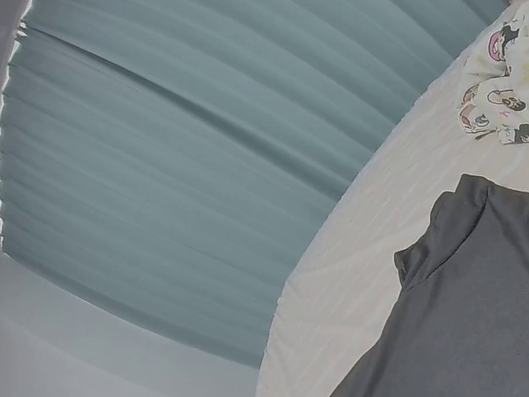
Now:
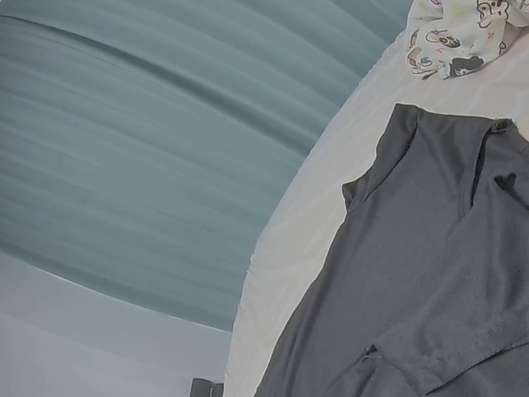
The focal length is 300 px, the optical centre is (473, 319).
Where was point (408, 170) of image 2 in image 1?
[480, 251]
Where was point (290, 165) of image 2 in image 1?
[320, 208]
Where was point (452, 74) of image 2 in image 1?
[517, 140]
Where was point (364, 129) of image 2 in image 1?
[407, 185]
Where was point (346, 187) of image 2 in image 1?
[399, 256]
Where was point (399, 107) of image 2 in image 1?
[465, 177]
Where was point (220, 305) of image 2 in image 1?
[244, 341]
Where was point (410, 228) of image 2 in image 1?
[492, 326]
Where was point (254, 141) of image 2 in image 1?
[284, 182]
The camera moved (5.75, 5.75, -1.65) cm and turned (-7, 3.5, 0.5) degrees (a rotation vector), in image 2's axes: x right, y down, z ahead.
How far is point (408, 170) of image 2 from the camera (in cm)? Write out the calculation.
Match in image 1: (480, 251)
Lens distortion: too large to triangulate
Depth ≈ 29.7 cm
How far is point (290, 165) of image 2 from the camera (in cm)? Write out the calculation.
Match in image 1: (320, 208)
Lens distortion: too large to triangulate
Depth ≈ 133.5 cm
